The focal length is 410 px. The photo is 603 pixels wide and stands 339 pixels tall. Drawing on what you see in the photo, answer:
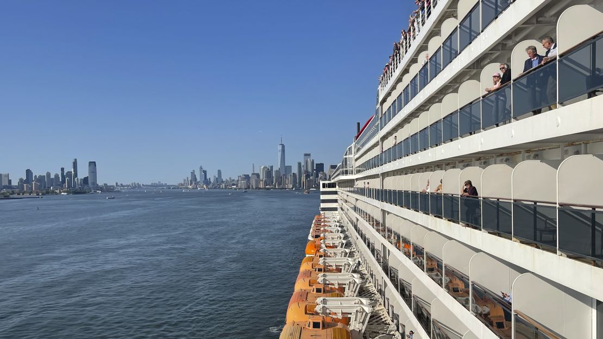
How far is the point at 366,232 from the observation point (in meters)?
33.7

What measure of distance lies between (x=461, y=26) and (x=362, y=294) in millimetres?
22331

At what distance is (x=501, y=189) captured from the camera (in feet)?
36.2

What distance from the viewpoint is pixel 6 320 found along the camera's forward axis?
109ft

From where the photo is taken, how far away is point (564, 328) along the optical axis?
848 cm

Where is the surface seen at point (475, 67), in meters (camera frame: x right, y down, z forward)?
(5.42, -3.19, 12.72)

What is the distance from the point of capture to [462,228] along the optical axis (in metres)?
11.8

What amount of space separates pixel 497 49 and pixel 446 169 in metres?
7.16

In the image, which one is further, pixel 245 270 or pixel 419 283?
pixel 245 270

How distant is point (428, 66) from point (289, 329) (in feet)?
47.1

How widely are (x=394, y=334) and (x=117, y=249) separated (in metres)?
53.2

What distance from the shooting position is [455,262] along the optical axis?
13.8 metres

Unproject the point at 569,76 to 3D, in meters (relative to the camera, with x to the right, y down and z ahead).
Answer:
(4.38, -1.51, 6.68)

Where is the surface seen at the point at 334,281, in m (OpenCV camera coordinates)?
(2.40, 8.18, 29.83)

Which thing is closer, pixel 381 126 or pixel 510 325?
pixel 510 325

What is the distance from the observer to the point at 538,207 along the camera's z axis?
7.79 metres

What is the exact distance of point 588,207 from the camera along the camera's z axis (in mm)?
7055

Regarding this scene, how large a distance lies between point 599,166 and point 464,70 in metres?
6.91

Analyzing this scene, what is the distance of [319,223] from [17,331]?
40.8 metres

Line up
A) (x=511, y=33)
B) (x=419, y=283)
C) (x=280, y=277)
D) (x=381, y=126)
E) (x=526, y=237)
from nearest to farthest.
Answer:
(x=526, y=237), (x=511, y=33), (x=419, y=283), (x=381, y=126), (x=280, y=277)

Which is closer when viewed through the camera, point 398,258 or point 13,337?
point 398,258

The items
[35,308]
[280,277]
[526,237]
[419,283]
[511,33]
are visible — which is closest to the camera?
[526,237]

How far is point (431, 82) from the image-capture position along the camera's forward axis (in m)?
15.2
